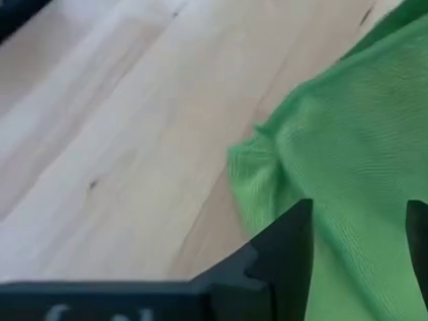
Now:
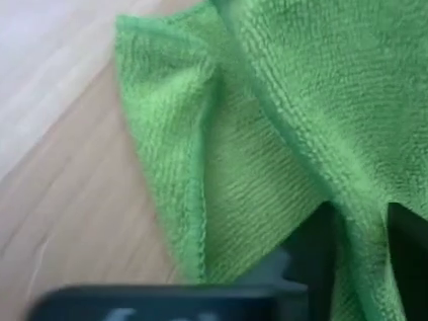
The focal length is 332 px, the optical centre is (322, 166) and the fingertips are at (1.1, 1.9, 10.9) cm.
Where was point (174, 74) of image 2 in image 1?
[256, 172]
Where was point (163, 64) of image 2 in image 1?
[250, 168]
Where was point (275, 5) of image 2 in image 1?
[294, 139]
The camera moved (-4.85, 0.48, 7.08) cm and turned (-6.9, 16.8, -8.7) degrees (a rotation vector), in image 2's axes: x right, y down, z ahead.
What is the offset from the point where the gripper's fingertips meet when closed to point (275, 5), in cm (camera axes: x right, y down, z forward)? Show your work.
Same point in image 1: (294, 139)
Lens distortion: small
With the camera's turn undone = (294, 139) rotated by (6.9, -16.8, 8.7) degrees = (197, 82)
Disparity in x = 197 − 275 = -78 px
Pixels from centre = 197 − 322 = -125 px
Depth = (focal length × move right − pixels from centre × move ahead) / disparity = (332 × (-4.85) − (-125) × 7.08) / (-78) = (-1610.2 − (-885)) / (-78) = -725.2 / (-78) = 9.3 cm
Right of the camera = (x − centre x) × depth / focal length = (275 − 322) × 9.3 / 332 = -1.3 cm
Down from the camera = (y − centre y) × depth / focal length = (5 − 166) × 9.3 / 332 = -4.5 cm
From the fingertips = (right, down, depth) − fingertips = (-1.3, -4.5, 9.3) − (1.1, 1.9, 10.9) = (-2.4, -6.4, -1.6) cm
Between the fingers? no
